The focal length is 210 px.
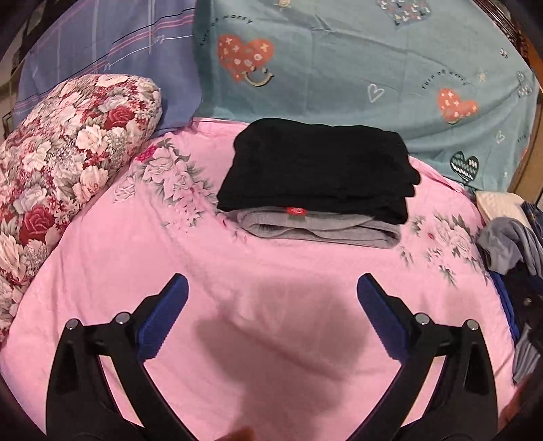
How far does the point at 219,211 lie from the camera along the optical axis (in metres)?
0.314

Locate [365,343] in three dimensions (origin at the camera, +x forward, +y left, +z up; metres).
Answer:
(0.190, -0.110, -0.148)

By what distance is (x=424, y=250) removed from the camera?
0.300 m

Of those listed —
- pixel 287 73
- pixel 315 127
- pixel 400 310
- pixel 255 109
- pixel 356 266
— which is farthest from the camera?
pixel 255 109

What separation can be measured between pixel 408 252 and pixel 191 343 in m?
0.346

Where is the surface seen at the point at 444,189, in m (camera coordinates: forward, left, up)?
(0.436, -0.494, 0.075)

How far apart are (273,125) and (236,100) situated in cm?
27.5

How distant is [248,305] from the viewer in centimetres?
22.0

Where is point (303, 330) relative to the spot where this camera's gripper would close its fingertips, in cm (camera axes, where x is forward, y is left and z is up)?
(7.3, -3.6, -9.1)

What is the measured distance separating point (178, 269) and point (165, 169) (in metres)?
0.231

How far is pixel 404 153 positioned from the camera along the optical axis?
0.268 meters

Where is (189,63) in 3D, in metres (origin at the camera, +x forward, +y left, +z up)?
(0.377, 0.198, 0.371)

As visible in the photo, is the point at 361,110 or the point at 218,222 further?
the point at 361,110

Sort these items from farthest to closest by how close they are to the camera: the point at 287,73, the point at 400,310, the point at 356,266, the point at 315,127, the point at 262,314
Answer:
1. the point at 287,73
2. the point at 315,127
3. the point at 356,266
4. the point at 262,314
5. the point at 400,310

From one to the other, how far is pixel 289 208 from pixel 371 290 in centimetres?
15.8

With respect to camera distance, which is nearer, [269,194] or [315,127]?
[269,194]

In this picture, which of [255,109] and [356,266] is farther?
[255,109]

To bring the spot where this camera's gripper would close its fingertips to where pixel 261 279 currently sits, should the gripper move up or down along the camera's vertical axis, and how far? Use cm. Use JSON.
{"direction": "down", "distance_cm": 4.2}

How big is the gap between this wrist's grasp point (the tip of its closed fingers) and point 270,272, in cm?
12.8

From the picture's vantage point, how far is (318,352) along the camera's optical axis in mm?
184

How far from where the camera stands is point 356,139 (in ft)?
0.946

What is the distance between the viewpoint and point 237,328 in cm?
19.9

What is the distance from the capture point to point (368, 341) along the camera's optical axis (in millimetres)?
192

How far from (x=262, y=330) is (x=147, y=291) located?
145mm

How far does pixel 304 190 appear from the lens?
0.234m

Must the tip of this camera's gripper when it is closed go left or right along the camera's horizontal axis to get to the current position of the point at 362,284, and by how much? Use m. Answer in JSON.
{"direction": "right", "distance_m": 0.051}

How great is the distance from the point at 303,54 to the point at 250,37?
0.436 feet
